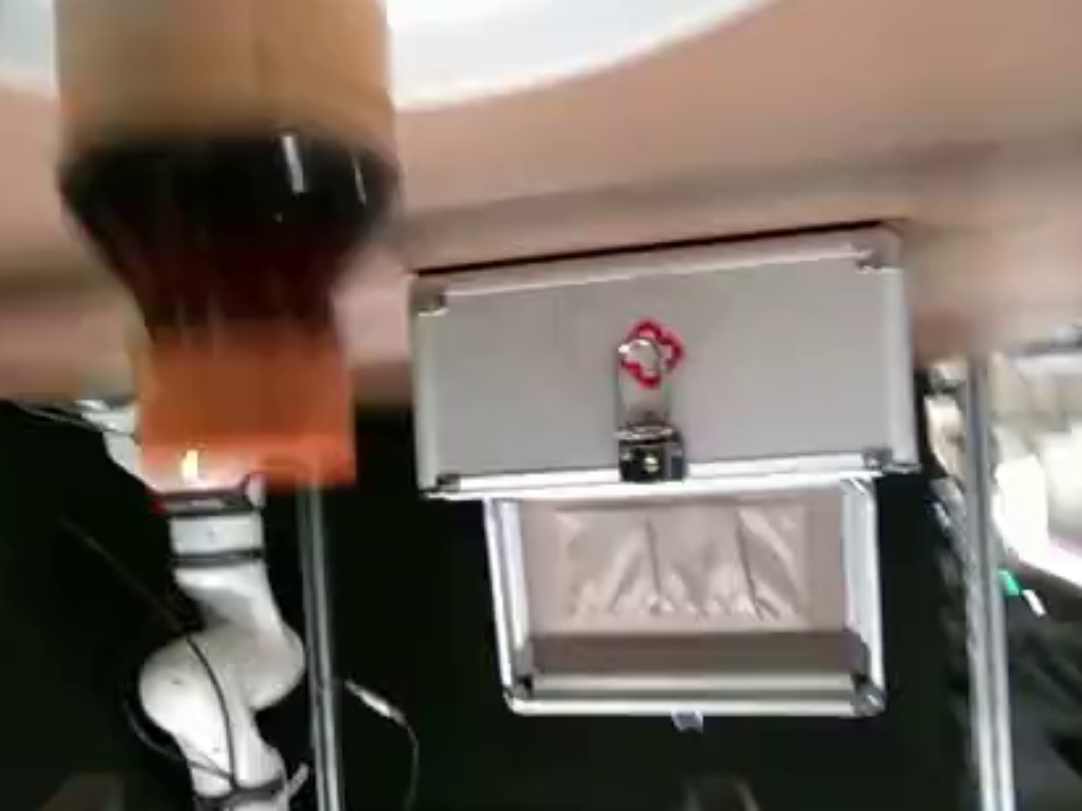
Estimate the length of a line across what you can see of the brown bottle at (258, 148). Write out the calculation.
Physical size ≈ 4.0 cm
Edges: (66, 153), (389, 145)
Size in pixels = √((389 - 66)² + (153 - 145)²) = 323 px
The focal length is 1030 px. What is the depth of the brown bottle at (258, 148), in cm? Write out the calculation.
Distance = focal length · physical size / size in pixels = 1030 · 4.0 / 323 = 12.8 cm
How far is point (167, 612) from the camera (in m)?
1.232
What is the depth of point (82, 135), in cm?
12.3
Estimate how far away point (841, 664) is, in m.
0.685
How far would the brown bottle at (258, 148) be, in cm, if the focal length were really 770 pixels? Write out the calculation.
Distance = focal length · physical size / size in pixels = 770 · 4.0 / 323 = 9.5 cm
